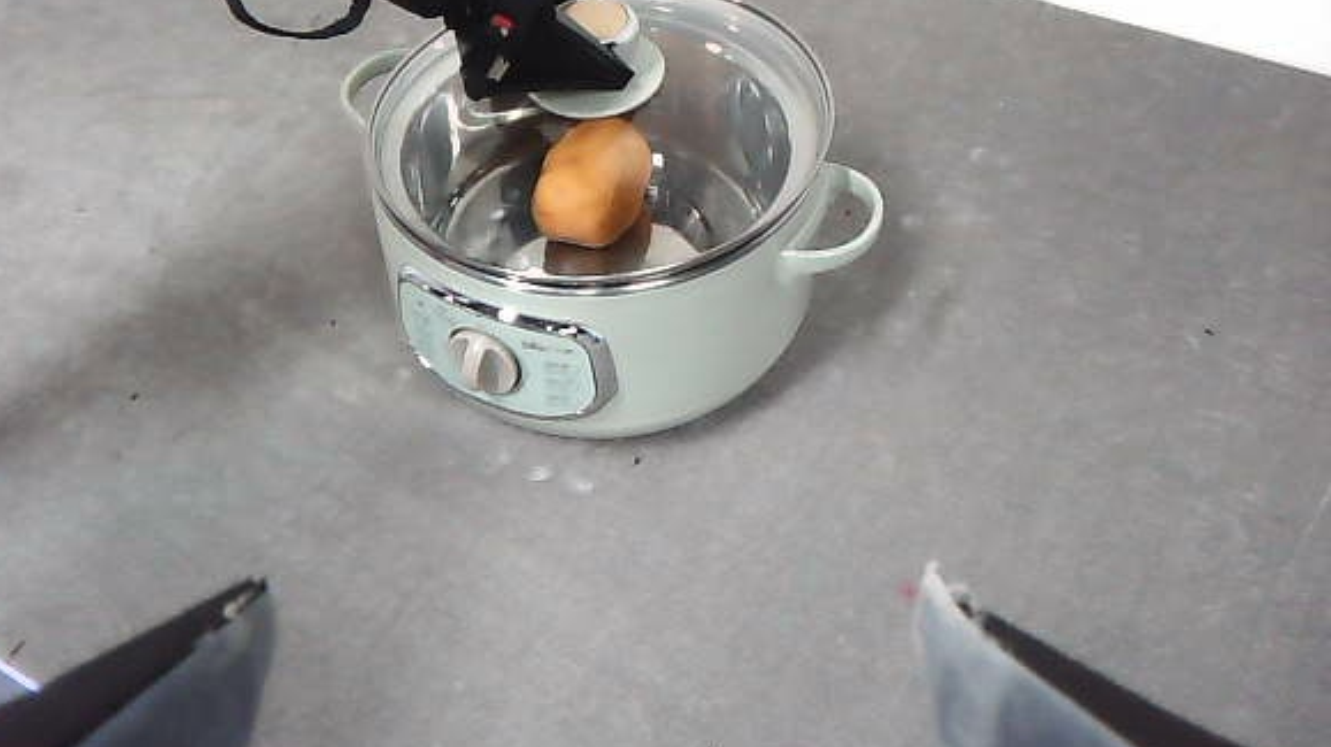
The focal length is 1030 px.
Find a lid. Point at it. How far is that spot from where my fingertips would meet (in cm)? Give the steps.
Where the fingertips would meet: at (621, 654), depth: about 12.3 cm
Lid: at (736, 122), depth: about 58.3 cm
Forward = object depth - fingertip depth = 58.3 - 12.3 = 46.0 cm
Right of the fingertips: about 6.8 cm
Down from the fingertips: about -18.9 cm
Straight-line distance = sqrt(forward^2 + right^2 + down^2) = sqrt(46.0^2 + 6.8^2 + (-18.9)^2) = 50.2 cm
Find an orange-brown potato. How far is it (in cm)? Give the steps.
Pixel: (598, 166)
Edge pixels: (543, 166), (645, 194)
Size in the image = sqrt((645 - 543)^2 + (194 - 166)^2) = 106 px
Real size: about 5.9 cm
Depth = focal length * real size / size in the image = 1030 * 5.9 / 106 = 57.3 cm
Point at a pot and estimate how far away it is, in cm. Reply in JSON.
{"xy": [628, 339], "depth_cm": 49.2}
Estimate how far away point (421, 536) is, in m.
0.548
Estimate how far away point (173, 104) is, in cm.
76.1
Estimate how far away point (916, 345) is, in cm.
61.2
